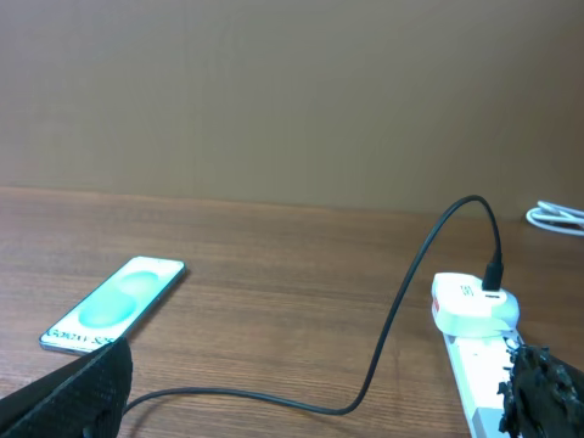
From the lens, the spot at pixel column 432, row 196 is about 23.7 in away.
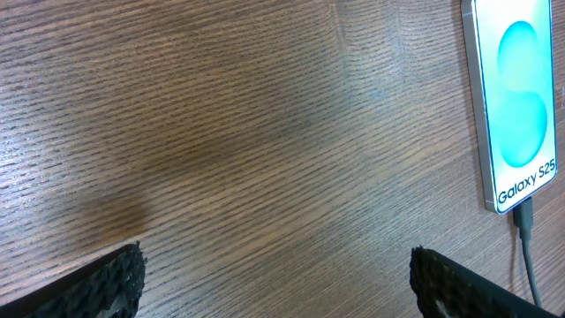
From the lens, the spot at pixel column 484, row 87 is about 6.7 in away.
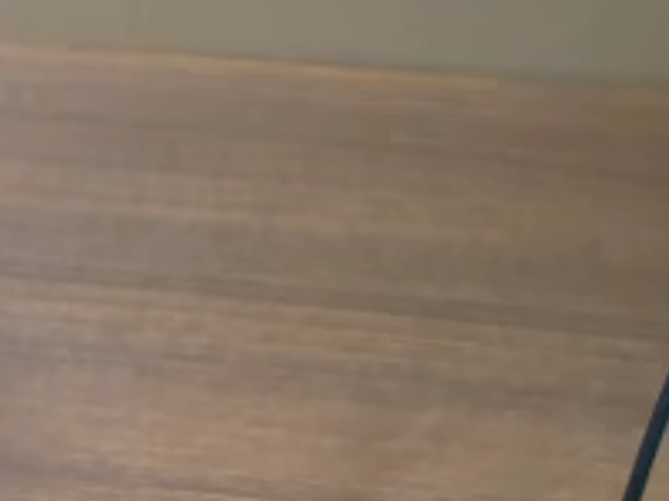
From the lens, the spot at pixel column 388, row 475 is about 14.1 in away.
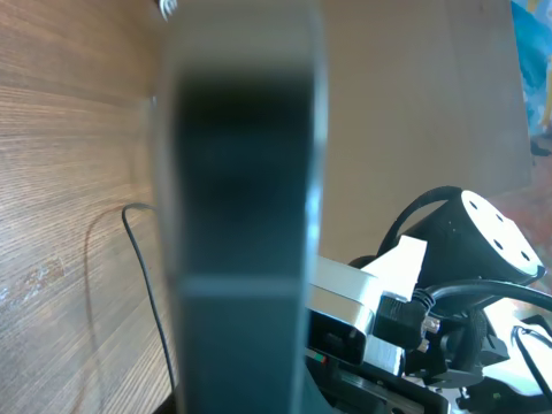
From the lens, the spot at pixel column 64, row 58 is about 14.5 in away.
